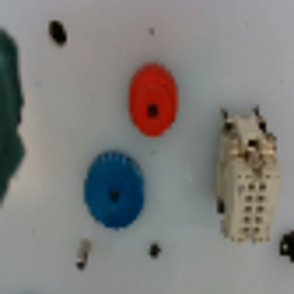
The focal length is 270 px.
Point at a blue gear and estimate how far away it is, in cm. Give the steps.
Pixel: (110, 187)
Opposite edges: (85, 189), (141, 189)
Size in the image = 141 - 85 = 56 px
Actual size ≈ 5.7 cm
Distance = focal length * actual size / size in the image = 270 * 5.7 / 56 = 27.5 cm
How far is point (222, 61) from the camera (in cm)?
23.6
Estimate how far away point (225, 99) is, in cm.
24.6
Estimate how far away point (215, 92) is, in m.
0.244
